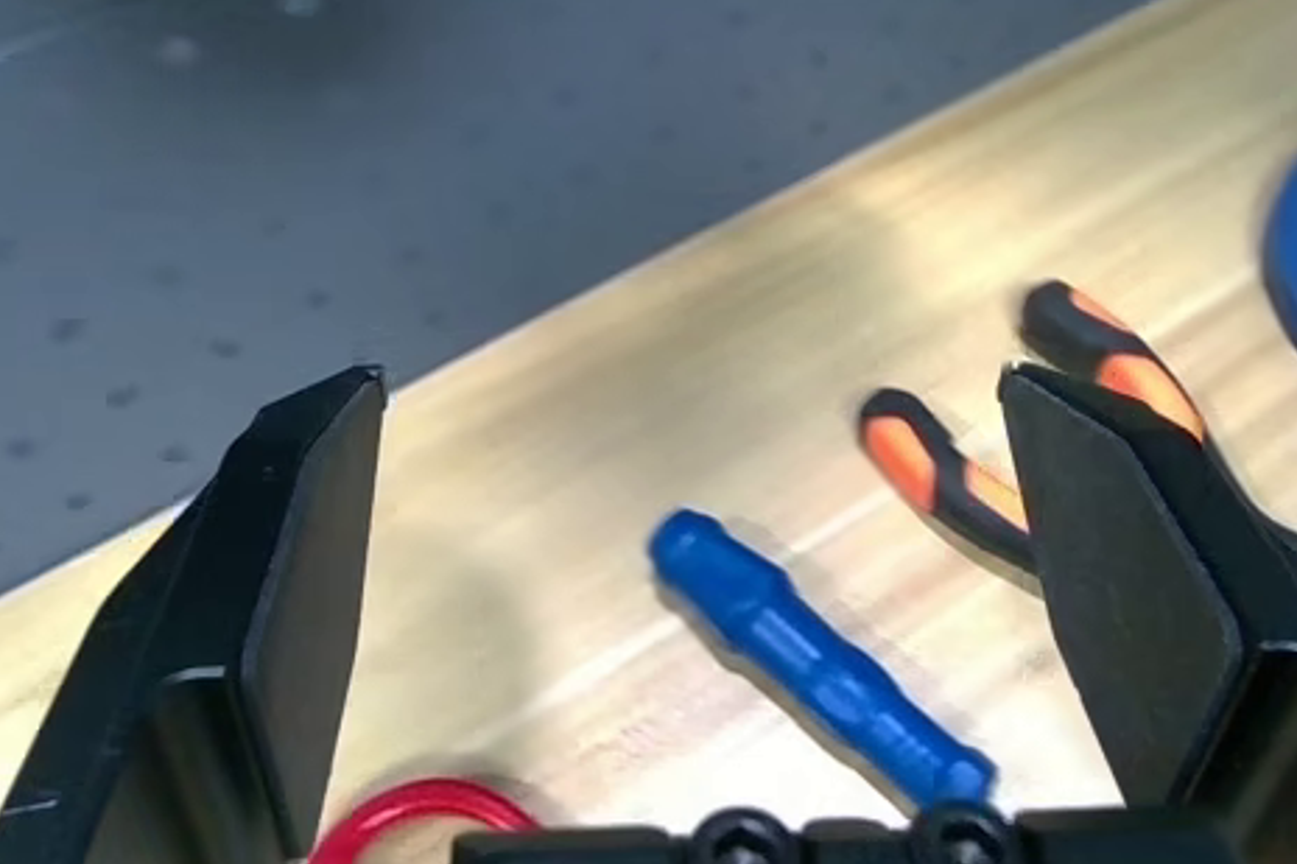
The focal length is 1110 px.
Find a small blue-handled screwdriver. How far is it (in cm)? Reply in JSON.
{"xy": [730, 582], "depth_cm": 23.6}
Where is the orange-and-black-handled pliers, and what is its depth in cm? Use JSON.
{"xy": [1071, 331], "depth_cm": 27.5}
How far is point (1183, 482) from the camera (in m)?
0.098
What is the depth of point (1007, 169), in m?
0.328
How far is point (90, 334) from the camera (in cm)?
23.2
